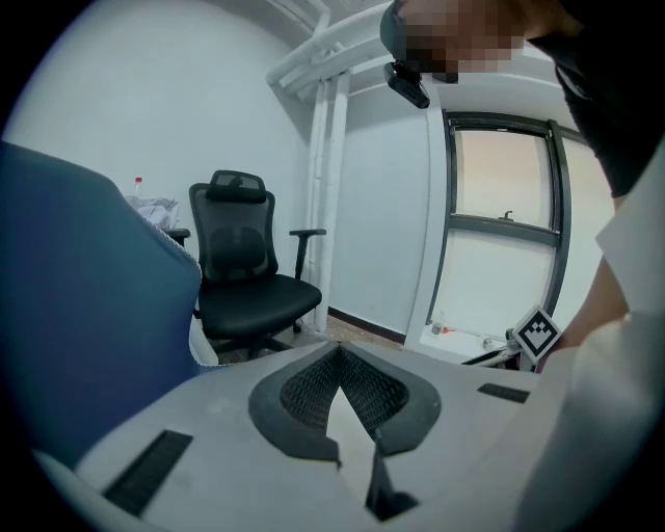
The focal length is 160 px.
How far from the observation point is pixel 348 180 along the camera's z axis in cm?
105.6

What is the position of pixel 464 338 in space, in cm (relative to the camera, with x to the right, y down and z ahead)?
(92.8, 52.3, 88.3)

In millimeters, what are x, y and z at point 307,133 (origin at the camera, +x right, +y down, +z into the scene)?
(-262, -1210, 1175)

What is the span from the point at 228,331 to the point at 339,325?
0.900m

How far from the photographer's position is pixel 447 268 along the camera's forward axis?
100.9cm

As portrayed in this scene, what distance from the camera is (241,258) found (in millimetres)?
807

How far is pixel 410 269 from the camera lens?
35.50 inches

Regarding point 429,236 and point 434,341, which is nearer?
point 429,236

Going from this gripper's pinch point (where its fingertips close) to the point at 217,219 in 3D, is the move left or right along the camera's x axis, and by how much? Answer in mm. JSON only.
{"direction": "left", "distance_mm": 634}

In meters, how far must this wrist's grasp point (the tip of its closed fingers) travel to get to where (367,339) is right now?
1.069

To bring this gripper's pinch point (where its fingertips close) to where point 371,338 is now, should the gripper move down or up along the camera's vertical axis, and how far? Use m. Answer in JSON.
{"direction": "down", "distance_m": 0.468}

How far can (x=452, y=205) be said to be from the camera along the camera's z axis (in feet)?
2.970

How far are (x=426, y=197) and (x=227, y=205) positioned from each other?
1.123 m

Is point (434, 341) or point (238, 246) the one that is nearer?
point (238, 246)

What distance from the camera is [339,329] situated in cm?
113.2

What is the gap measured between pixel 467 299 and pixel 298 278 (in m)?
1.187

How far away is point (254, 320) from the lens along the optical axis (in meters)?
0.472

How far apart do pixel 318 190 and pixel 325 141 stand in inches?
14.51

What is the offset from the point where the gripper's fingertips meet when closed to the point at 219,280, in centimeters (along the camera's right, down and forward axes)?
(-62.5, 2.3, 61.4)

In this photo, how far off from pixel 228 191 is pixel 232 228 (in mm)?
202

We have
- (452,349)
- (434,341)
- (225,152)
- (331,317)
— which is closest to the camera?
(225,152)

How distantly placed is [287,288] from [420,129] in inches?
47.68

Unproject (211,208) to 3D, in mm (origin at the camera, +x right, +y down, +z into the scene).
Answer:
(-656, -304, 677)

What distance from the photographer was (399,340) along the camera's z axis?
98.4cm

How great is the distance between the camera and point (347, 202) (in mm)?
1087

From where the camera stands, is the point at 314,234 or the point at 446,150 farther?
the point at 446,150

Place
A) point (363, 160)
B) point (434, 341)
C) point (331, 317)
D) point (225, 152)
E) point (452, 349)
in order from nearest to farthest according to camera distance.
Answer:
point (225, 152) → point (452, 349) → point (434, 341) → point (363, 160) → point (331, 317)
